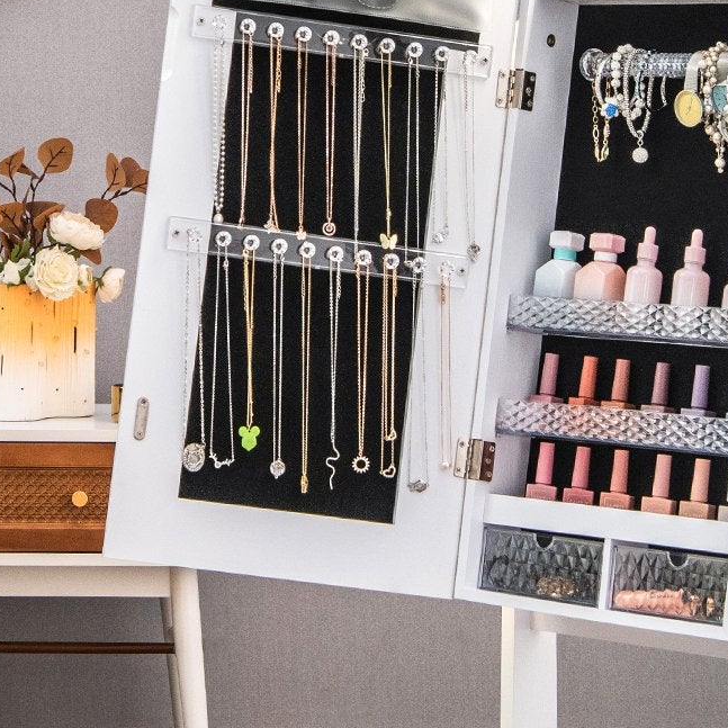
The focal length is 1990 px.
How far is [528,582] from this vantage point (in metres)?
2.54

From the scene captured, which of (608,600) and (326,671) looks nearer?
(608,600)

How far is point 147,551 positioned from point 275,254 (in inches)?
16.4

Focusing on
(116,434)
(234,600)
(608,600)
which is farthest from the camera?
(234,600)

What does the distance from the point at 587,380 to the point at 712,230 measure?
0.25 metres

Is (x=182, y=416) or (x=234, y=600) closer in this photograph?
(x=182, y=416)

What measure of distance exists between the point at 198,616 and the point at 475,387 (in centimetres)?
96

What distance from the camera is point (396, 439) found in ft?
8.34

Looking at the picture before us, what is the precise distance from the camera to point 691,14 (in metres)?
2.59

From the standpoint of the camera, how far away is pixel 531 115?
101 inches

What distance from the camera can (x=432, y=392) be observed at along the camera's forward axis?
100 inches

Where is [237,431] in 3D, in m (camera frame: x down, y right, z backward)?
(0.09, -0.16, -2.55)

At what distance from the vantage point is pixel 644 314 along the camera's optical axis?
251 cm

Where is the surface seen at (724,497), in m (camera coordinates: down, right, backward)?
(0.16, 0.44, -2.48)

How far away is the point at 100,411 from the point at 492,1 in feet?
4.10

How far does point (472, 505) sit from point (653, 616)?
0.27 metres

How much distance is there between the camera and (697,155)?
101 inches

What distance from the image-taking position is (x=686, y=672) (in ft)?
12.3

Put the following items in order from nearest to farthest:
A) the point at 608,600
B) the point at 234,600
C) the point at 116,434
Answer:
the point at 608,600, the point at 116,434, the point at 234,600

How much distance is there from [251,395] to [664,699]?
1504mm

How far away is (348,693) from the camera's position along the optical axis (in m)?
3.67

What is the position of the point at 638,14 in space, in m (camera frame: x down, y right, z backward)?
(-0.46, 0.36, -2.61)
